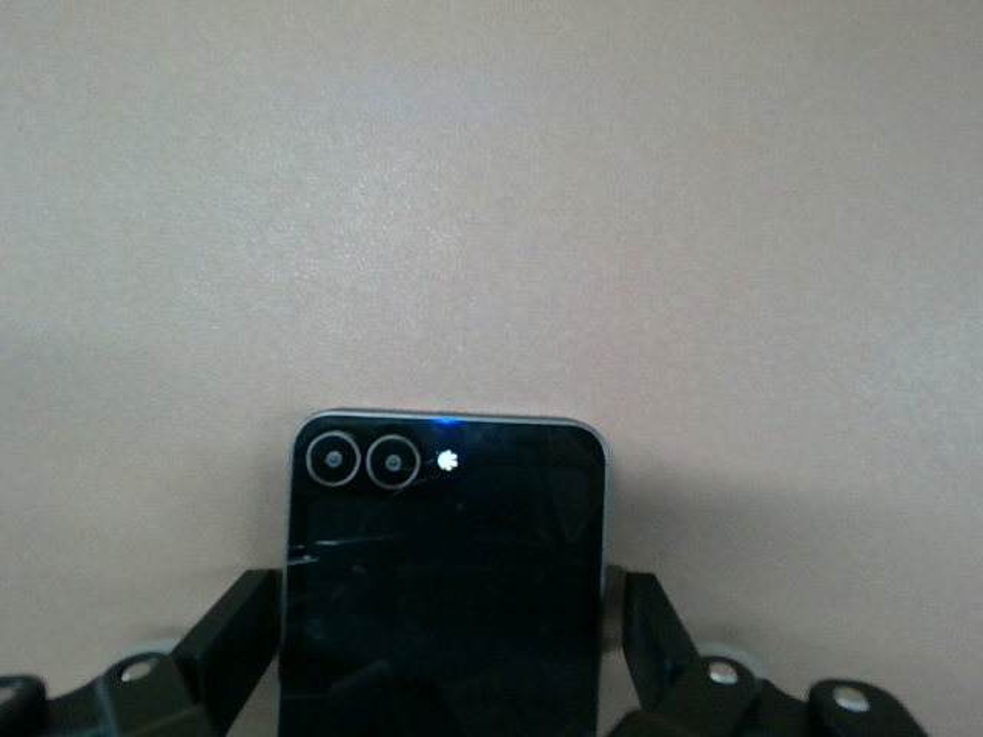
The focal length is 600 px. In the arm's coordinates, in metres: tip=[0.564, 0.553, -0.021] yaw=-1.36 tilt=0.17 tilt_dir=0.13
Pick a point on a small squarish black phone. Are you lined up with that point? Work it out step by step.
Small squarish black phone: pixel (444, 521)
Going straight down, the gripper lands at: (456, 587)
Offset right in the image ≈ -0.001 m
Offset up in the image ≈ 0.024 m
Image right, in the arm's axes = (cos(yaw), sin(yaw)) = (cos(-1.36), sin(-1.36)) = (0.209, -0.978)
Image up, in the arm's axes = (-sin(yaw), cos(yaw)) = (0.978, 0.209)
Move = offset right * image right + offset up * image up = -0.001 * (0.209, -0.978) + 0.024 * (0.978, 0.209) = (0.023, 0.006) m
New position = tip + move = (0.564, 0.553) + (0.023, 0.006) = (0.587, 0.559) m
Length of the move = sqrt(0.023^2 + 0.006^2) = 0.024 m
Lined up (within 0.02 m)? 0.024 >= 0.02, so no
